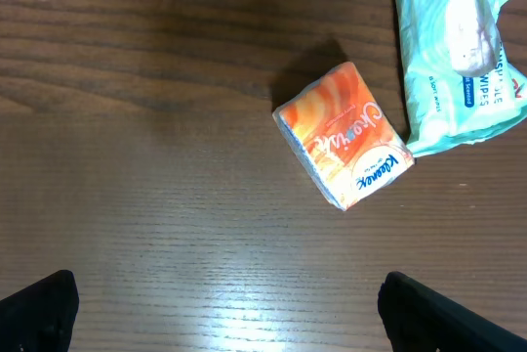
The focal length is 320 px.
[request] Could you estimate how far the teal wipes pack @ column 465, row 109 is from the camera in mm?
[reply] Somewhere near 180 millimeters.
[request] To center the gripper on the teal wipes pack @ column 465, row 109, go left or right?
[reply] Right, no doubt.
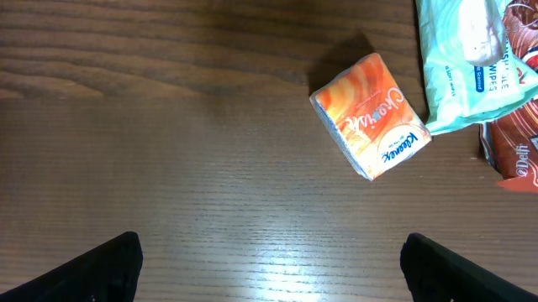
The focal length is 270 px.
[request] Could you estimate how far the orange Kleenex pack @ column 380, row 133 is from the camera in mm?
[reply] Somewhere near 182 millimeters.
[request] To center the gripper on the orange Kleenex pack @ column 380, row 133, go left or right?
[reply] Right, no doubt.
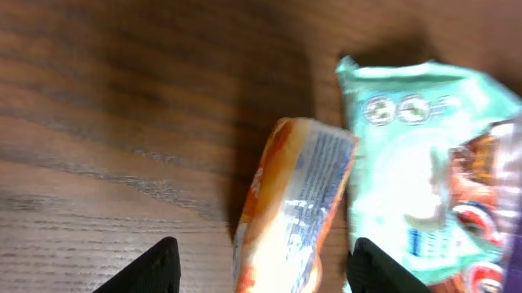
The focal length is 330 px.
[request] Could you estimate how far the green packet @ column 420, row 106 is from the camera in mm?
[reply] Somewhere near 145 millimeters.
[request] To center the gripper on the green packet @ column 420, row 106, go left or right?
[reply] Right, no doubt.
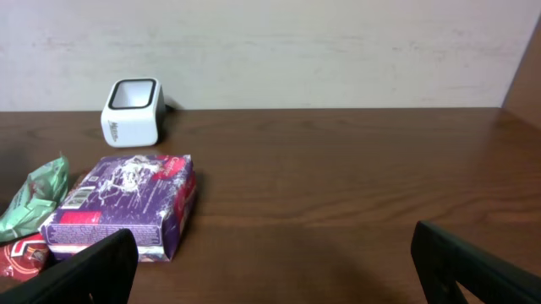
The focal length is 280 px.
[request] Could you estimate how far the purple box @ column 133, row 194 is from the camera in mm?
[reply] Somewhere near 278 millimeters.
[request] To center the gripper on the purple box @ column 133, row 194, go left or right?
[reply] Left, no doubt.
